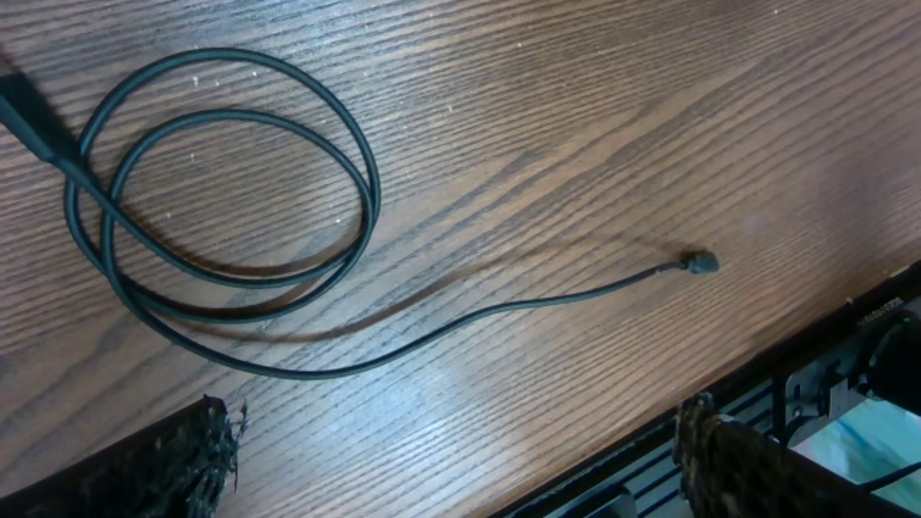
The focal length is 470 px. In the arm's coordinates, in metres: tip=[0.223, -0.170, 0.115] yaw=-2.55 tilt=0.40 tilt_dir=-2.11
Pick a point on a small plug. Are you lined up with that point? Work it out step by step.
Small plug: at (701, 264)
Spot straight below the gripper: (359, 260)
Gap right in the image ~ 0.201 m
Gap up in the image ~ -0.020 m
Image right, in the arm's axes = (cos(yaw), sin(yaw)) = (cos(-2.55), sin(-2.55)) = (-0.830, -0.558)
Image up, in the arm's axes = (-sin(yaw), cos(yaw)) = (0.558, -0.830)
Move = gap right * image right + gap up * image up = 0.201 * (-0.830, -0.558) + (-0.020) * (0.558, -0.830) = (-0.178, -0.096) m
Goal = tip + move = (0.223, -0.170) + (-0.178, -0.096) = (0.045, -0.266) m
Length of the move = sqrt((-0.178)**2 + (-0.096)**2) = 0.202 m
Lined up (within 0.02 m)? 0.202 >= 0.02, so no
